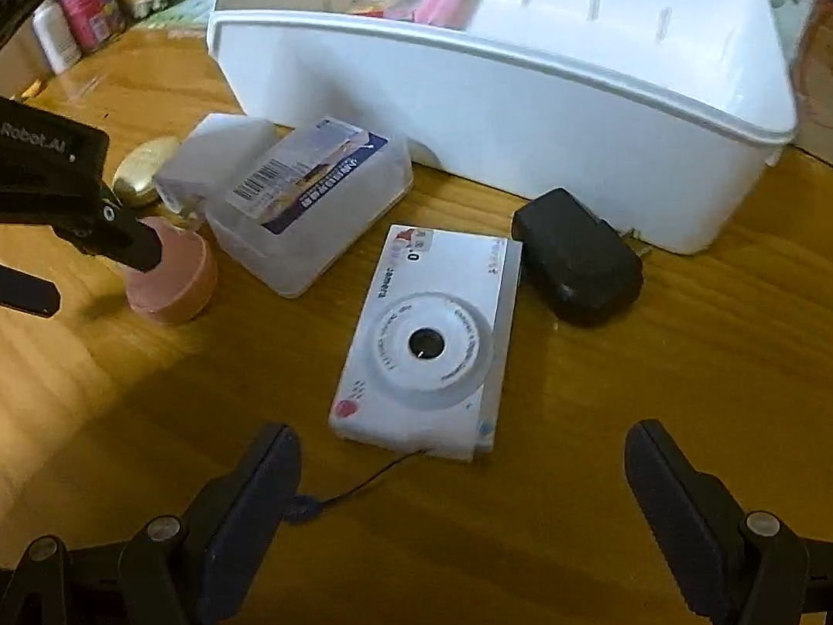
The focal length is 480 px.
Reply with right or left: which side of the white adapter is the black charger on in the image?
Right.
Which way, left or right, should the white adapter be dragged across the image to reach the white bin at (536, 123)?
Right.
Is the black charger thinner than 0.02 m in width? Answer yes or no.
No.
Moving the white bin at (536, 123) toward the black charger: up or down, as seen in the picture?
Down.
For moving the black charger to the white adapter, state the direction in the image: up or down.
Up.
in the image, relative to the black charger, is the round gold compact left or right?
Left.
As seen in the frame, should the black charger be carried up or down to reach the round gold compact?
Up.
